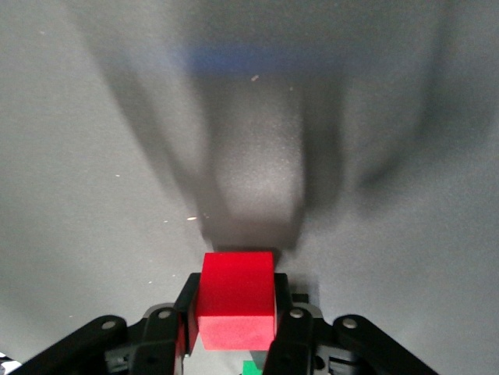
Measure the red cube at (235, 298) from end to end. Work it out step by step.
Physical size ≈ 4.5 cm
Endpoints: (235, 252), (235, 349)
Size in pixels = 349 - 252 = 97 px
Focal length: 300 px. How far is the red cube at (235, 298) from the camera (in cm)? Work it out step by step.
Distance from the camera = focal length * physical size / size in pixels = 300 * 4.5 / 97 = 13.9 cm
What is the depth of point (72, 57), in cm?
10.4
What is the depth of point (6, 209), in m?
0.165
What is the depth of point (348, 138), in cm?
11.3
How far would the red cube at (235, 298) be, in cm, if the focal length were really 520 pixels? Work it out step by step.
Distance from the camera = focal length * physical size / size in pixels = 520 * 4.5 / 97 = 24.1 cm
